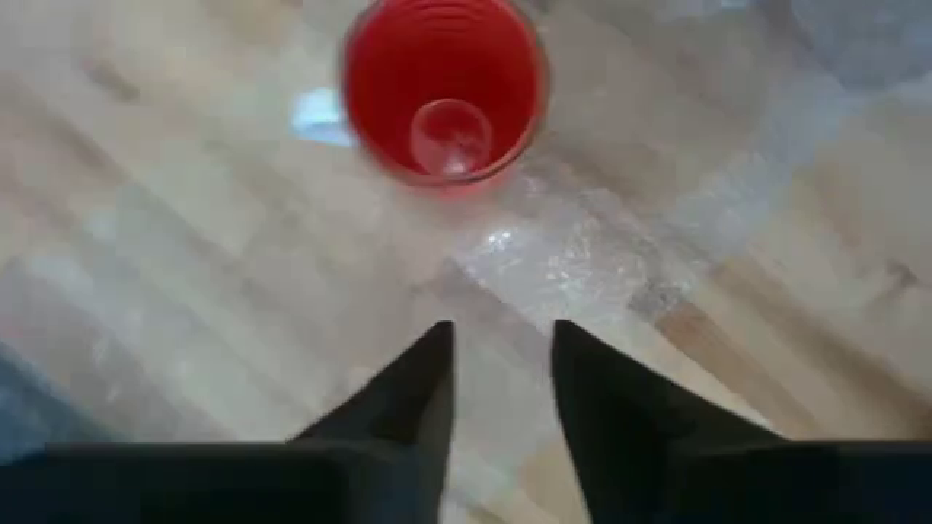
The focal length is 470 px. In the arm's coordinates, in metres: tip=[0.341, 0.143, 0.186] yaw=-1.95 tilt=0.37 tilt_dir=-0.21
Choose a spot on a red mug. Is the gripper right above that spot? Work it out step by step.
Red mug: at (468, 118)
Where the gripper would land: (501, 295)
Gap right in the image ≈ -0.021 m
Gap up in the image ≈ 0.110 m
Image right, in the arm's axes = (cos(yaw), sin(yaw)) = (cos(-1.95), sin(-1.95)) = (-0.370, -0.929)
Image up, in the arm's axes = (-sin(yaw), cos(yaw)) = (0.929, -0.370)
Move = gap right * image right + gap up * image up = -0.021 * (-0.370, -0.929) + 0.110 * (0.929, -0.370) = (0.110, -0.021) m
Target = tip + move = (0.341, 0.143) + (0.110, -0.021) = (0.451, 0.122) m
Length of the move = sqrt(0.110^2 + (-0.021)^2) = 0.112 m
Lined up (within 0.02 m)? 0.112 >= 0.02, so no
